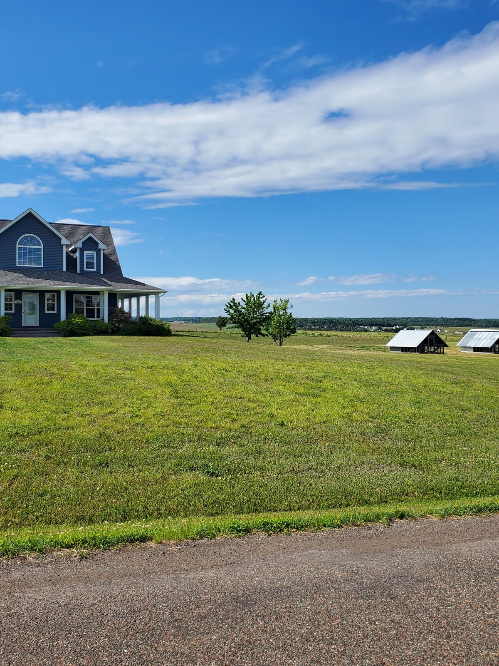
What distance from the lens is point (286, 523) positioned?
22.7ft

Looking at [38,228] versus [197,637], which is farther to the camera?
[38,228]

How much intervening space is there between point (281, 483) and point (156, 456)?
8.32ft

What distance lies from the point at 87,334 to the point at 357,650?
98.5 feet

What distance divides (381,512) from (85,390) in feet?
27.4

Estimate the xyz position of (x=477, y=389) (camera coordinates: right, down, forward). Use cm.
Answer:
(795, 198, 1709)

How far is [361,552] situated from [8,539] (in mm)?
4511

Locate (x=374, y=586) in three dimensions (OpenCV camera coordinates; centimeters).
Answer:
(122, 248, 481)

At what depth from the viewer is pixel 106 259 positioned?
39.2 m

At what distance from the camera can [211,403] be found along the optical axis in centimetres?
1274

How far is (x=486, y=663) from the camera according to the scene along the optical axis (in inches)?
149

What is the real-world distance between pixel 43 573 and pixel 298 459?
18.5 feet

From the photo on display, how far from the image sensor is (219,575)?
16.9 ft

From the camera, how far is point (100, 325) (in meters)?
32.9

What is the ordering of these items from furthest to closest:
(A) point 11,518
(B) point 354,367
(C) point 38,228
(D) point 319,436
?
(C) point 38,228 > (B) point 354,367 > (D) point 319,436 > (A) point 11,518

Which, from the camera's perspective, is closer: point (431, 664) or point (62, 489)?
point (431, 664)

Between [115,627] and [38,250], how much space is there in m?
35.5

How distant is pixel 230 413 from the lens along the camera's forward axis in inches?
477

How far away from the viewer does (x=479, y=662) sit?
378cm

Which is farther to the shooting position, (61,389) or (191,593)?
(61,389)

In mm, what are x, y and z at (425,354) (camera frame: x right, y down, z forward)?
(15401, 1909, 42875)

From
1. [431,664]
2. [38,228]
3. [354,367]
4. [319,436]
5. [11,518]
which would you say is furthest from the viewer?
[38,228]

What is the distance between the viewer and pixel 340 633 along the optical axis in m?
4.05
